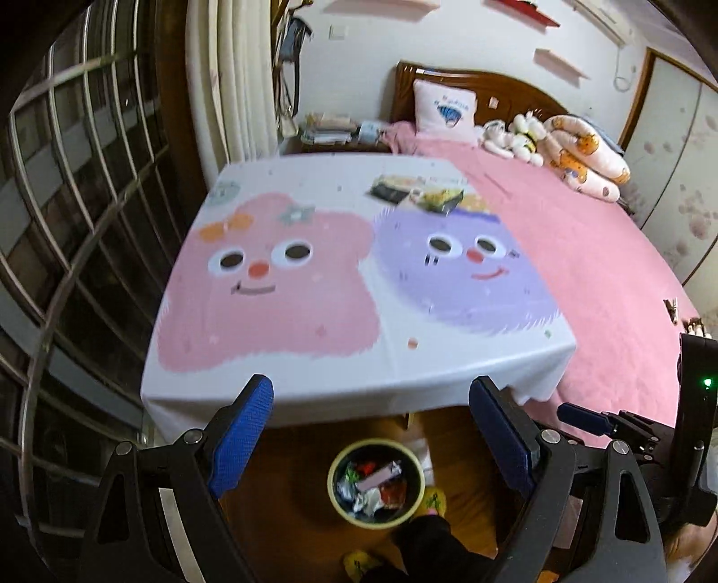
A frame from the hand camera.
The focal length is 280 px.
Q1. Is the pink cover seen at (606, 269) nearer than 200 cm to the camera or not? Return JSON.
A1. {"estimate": true}

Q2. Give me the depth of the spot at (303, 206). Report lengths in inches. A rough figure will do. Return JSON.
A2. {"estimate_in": 21}

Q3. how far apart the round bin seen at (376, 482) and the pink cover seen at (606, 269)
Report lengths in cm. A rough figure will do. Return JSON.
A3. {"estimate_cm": 116}

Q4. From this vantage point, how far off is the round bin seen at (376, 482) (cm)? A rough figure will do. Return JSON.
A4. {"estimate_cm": 66}

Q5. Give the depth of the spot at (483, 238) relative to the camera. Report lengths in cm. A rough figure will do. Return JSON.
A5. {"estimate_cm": 54}

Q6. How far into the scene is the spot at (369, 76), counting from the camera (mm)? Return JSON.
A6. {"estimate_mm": 1179}

